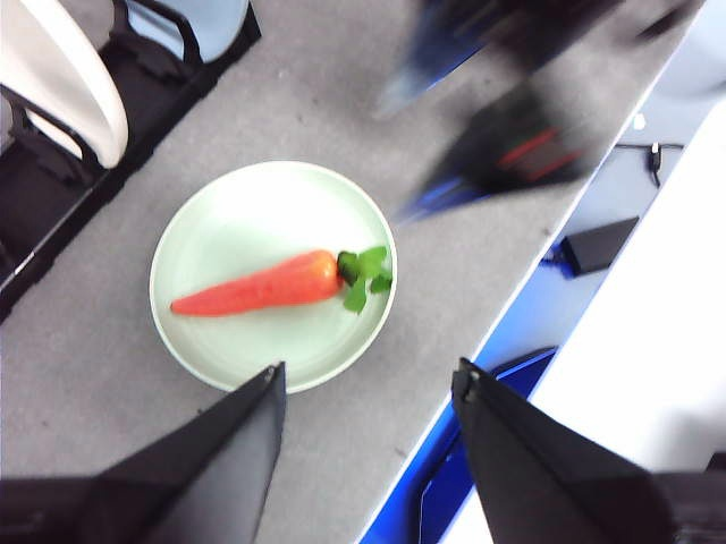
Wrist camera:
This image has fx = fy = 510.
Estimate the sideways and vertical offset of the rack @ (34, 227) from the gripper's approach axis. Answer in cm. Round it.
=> Left: 30 cm, down: 5 cm
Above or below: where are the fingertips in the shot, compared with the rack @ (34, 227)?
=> Below
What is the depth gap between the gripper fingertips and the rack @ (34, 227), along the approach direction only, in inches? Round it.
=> 13 in
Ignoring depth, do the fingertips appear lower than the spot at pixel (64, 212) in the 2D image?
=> Yes
